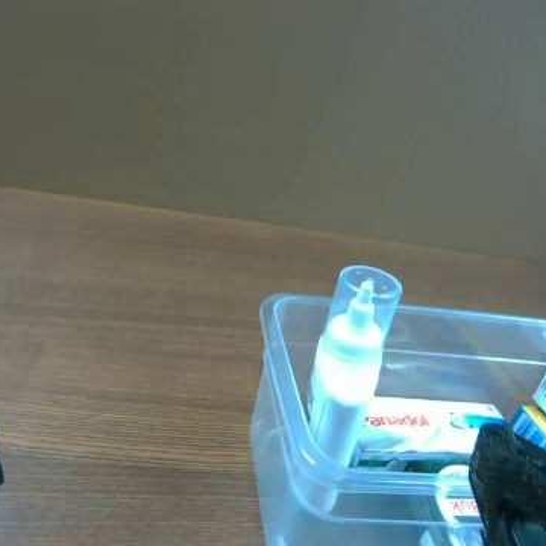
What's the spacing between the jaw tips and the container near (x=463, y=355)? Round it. about 29 centimeters
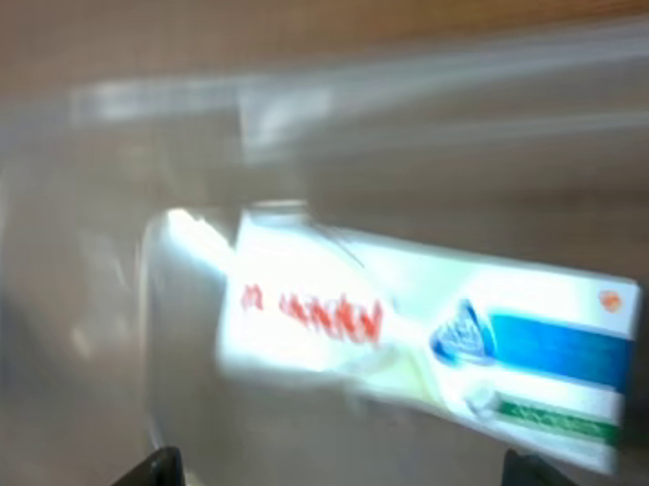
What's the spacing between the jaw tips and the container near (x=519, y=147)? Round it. about 13 centimeters
